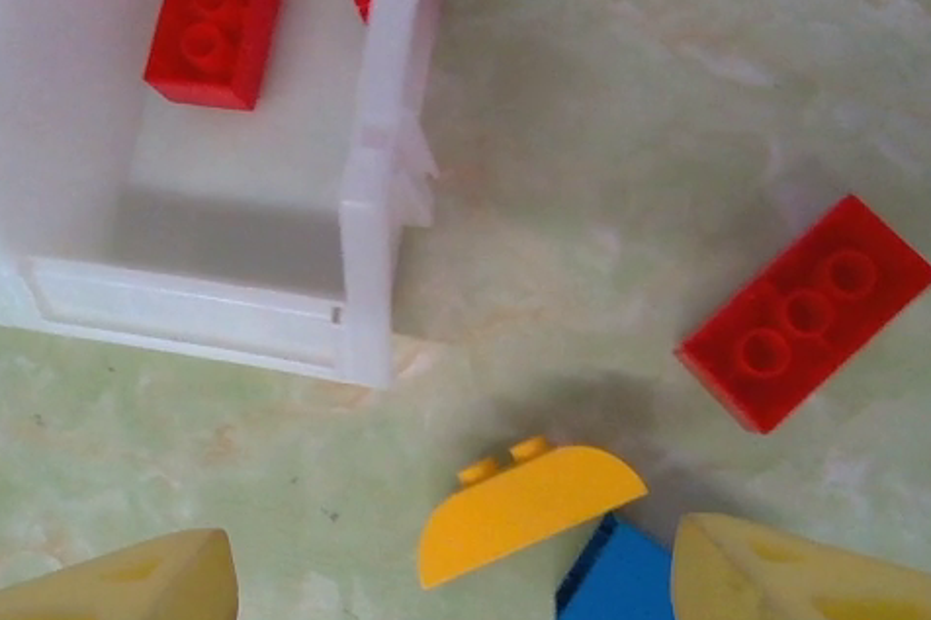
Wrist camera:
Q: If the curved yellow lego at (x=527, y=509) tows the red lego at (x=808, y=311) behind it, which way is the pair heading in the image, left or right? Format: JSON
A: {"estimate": "left"}
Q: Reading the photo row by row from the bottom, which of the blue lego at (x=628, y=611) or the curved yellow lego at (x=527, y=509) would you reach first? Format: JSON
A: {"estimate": "the blue lego"}
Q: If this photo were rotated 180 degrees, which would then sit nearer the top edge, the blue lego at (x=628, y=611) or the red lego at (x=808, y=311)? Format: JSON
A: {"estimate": "the blue lego"}
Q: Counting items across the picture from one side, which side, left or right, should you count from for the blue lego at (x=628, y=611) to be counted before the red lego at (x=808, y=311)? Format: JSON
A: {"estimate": "left"}
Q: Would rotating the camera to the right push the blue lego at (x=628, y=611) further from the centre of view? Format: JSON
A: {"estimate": "no"}
